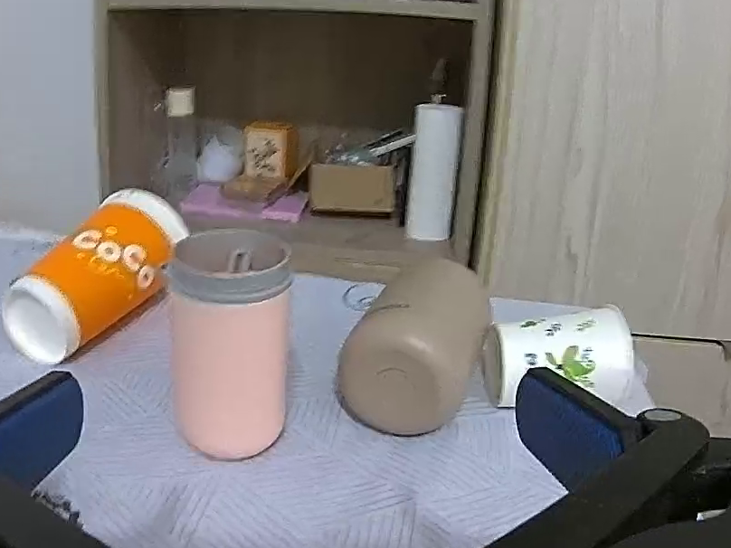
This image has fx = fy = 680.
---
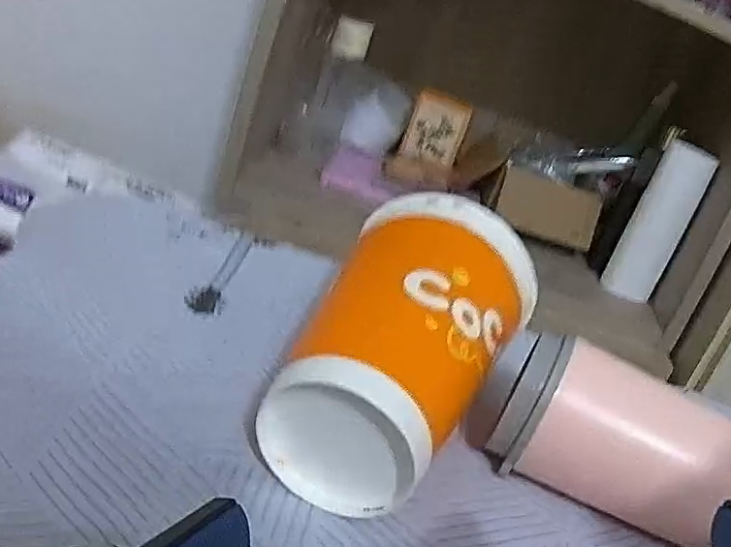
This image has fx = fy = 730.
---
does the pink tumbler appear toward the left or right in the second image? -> right
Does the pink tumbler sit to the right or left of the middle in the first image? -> left
